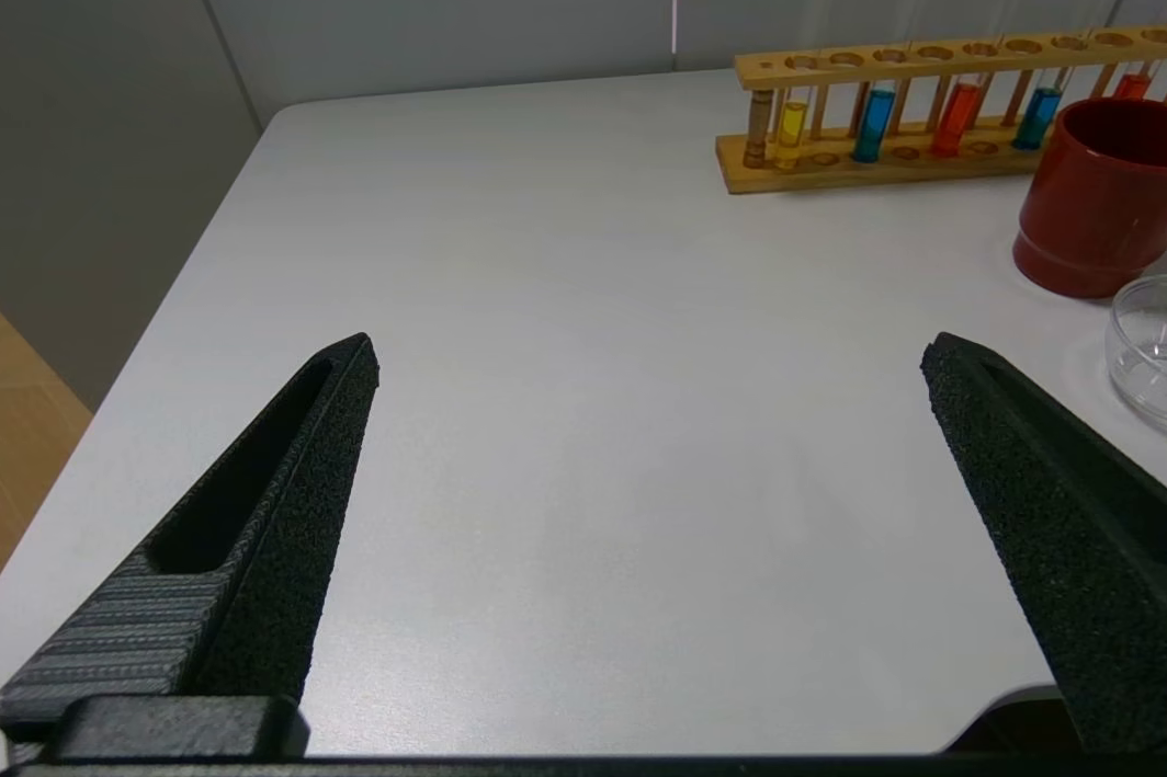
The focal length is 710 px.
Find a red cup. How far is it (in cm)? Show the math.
Pixel: (1083, 232)
Endpoints: (1083, 297), (1156, 102)
Span in pixels = sqrt((1156 - 1083)^2 + (297 - 102)^2) = 208 px
Real span ≈ 11.3 cm
Distance = focal length * real span / span in pixels = 710 * 11.3 / 208 = 38.6 cm
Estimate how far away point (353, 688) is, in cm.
28.3
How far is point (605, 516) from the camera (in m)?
0.332
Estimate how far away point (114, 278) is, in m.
0.847
